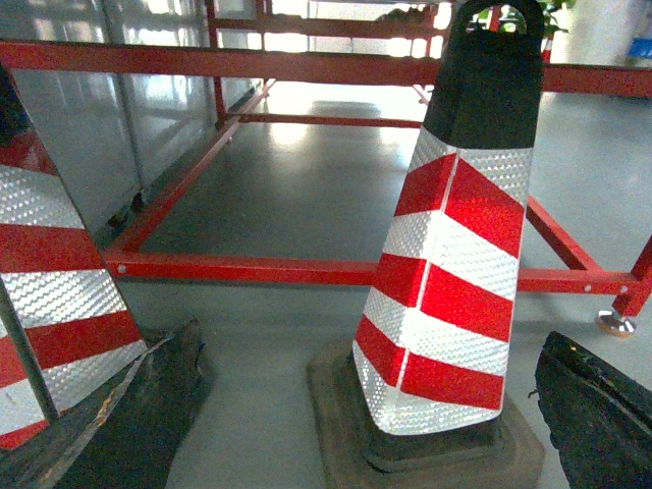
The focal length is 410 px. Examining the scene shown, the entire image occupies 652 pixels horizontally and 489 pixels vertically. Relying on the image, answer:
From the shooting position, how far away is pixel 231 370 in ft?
2.683

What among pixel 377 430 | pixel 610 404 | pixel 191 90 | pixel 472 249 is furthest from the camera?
pixel 191 90

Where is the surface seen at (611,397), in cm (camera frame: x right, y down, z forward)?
(5.2, 2.7, 7.7)

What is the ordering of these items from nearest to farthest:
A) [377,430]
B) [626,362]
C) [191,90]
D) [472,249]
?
[472,249] → [377,430] → [626,362] → [191,90]

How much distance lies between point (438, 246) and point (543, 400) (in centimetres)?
39.6

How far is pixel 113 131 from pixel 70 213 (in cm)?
72.0

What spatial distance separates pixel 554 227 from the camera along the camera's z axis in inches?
43.61

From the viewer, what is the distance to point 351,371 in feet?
2.562

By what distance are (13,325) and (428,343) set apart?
0.471 m

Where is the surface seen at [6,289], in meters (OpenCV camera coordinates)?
(-0.333, 0.037, 0.415)

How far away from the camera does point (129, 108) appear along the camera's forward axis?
47.66 inches

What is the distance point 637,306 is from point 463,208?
723mm

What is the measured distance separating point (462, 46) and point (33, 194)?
1.692 feet

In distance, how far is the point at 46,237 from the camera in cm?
50.0

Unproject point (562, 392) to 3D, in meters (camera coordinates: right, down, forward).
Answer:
(0.050, 0.031, 0.090)

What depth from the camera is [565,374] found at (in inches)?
3.51

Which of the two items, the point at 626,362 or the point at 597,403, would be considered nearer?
the point at 597,403

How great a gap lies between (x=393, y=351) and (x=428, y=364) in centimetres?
5.0

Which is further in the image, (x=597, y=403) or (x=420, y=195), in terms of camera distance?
(x=420, y=195)

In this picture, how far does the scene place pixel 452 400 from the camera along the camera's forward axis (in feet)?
1.949

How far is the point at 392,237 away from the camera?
58.3 centimetres

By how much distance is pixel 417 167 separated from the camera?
0.521m

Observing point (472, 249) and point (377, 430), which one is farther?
point (377, 430)
